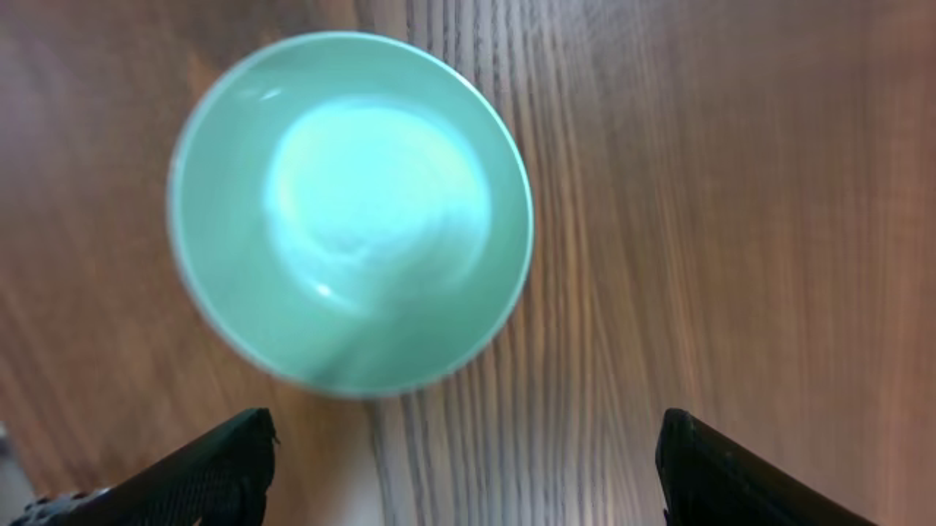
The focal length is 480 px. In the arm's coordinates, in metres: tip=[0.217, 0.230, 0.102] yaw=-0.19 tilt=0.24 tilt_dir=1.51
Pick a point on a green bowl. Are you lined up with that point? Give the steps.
Green bowl: pixel (353, 203)
Where the gripper would land: (475, 294)
Offset right in the picture ~ -0.052 m
Offset up in the picture ~ 0.035 m
Picture right, in the arm's axes = (cos(yaw), sin(yaw)) = (cos(-0.19), sin(-0.19)) = (0.982, -0.189)
Picture up, in the arm's axes = (-sin(yaw), cos(yaw)) = (0.189, 0.982)
Move = offset right * picture right + offset up * picture up = -0.052 * (0.982, -0.189) + 0.035 * (0.189, 0.982) = (-0.044, 0.044) m
New position = tip + move = (0.217, 0.230) + (-0.044, 0.044) = (0.173, 0.274) m
Length of the move = sqrt((-0.044)**2 + 0.044**2) = 0.062 m
Lined up (within 0.02 m)? 0.062 >= 0.02, so no
